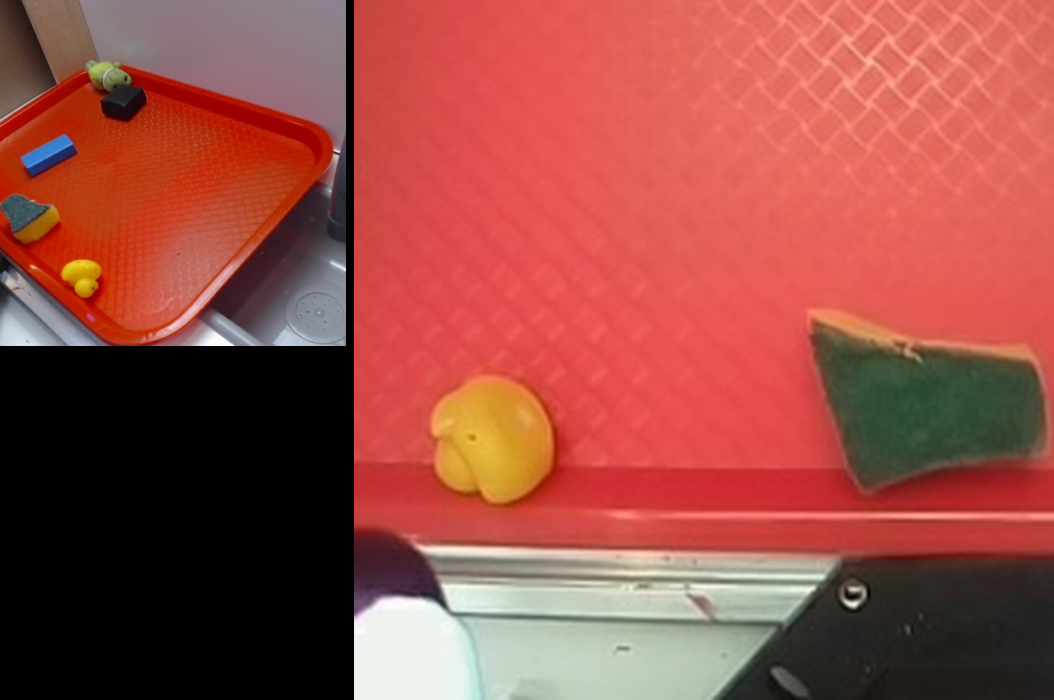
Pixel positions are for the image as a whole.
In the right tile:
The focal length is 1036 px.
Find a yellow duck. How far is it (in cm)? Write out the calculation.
Pixel: (493, 439)
Edges: (493, 376), (493, 504)
Apparent size = 504 − 376 = 128 px
Real size ≈ 3.3 cm
Depth = focal length × real size ÷ apparent size = 1036 × 3.3 ÷ 128 = 26.7 cm
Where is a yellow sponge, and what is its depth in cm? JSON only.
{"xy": [933, 398], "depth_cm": 25.5}
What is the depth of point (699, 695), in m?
0.304
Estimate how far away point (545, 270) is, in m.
0.291
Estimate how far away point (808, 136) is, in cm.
28.9
